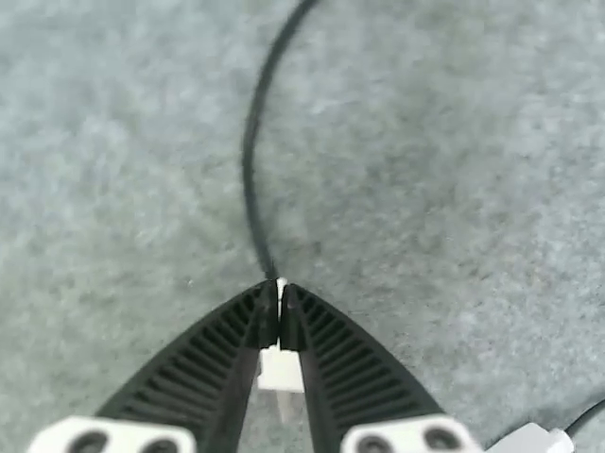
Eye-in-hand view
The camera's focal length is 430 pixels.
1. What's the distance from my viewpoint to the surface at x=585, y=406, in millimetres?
198 millimetres
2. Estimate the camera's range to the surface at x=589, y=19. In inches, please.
6.8 inches
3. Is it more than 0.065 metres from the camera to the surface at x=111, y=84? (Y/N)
Y
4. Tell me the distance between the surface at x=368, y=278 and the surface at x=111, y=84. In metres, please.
0.112 metres
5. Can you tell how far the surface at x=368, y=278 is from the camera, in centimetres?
16.6 centimetres
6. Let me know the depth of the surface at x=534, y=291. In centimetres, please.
18.4 centimetres
